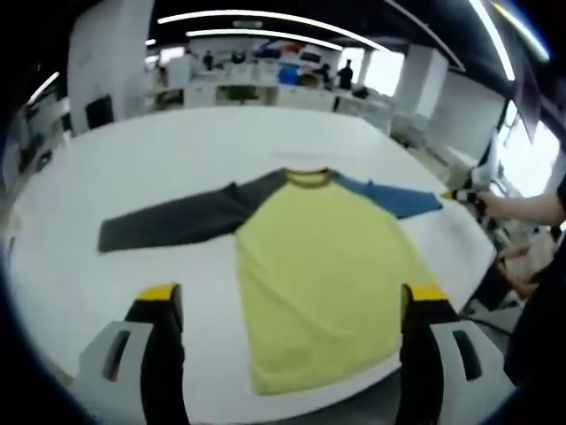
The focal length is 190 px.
Q1. Tell me whether the surface at (x=176, y=314) is closer to the camera than the counter near (x=177, y=168).
A: No
B: Yes
A1. B

Q2. Farther one, the surface at (x=318, y=48) or the surface at (x=305, y=197)?
A: the surface at (x=318, y=48)
B: the surface at (x=305, y=197)
A2. A

Q3. Depth-wise, how much farther is the surface at (x=246, y=57) than the surface at (x=361, y=190)?
A: 3.715 m
B: 6.442 m
A3. A

Q4. Need depth of the surface at (x=405, y=268) from the camera.
A: 0.154 m
B: 0.301 m
C: 0.587 m
D: 1.146 m
A4. B

Q5. How far from the camera would you say the surface at (x=381, y=99) is?
A: 4.780 m
B: 2.603 m
A5. B

Q6. In the actual world, the surface at (x=381, y=99) is how far from the counter near (x=177, y=168)?
A: 1.487 m
B: 3.370 m
C: 2.238 m
D: 5.075 m
A6. B

